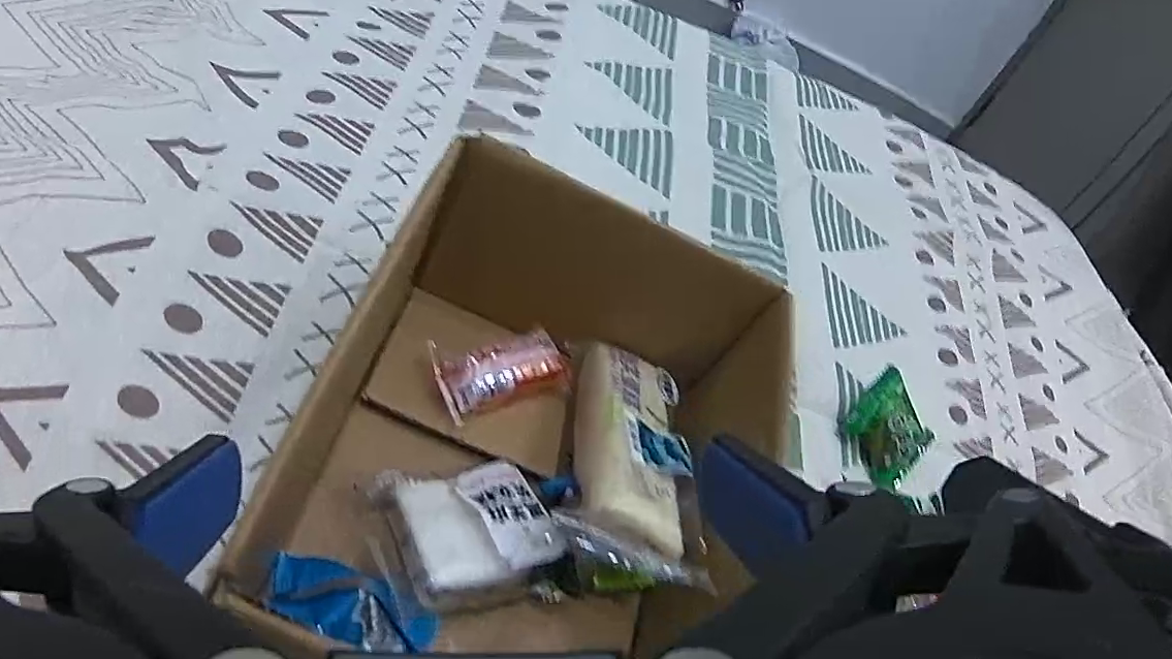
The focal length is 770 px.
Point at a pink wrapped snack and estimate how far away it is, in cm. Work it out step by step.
Location: (500, 372)
Opposite edges: (438, 386), (556, 345)
Span in pixels = sqrt((556 - 438)^2 + (386 - 345)^2) = 125 px
Real span ≈ 5.6 cm
Depth = focal length * real span / span in pixels = 770 * 5.6 / 125 = 34.5 cm
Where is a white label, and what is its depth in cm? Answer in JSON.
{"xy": [474, 522], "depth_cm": 26.4}
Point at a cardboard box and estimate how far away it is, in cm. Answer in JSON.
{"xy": [329, 387], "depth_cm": 22.3}
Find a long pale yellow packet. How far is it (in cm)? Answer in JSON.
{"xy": [629, 449], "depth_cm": 27.3}
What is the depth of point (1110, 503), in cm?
40.6
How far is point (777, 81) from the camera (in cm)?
60.5
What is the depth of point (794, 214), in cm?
50.0
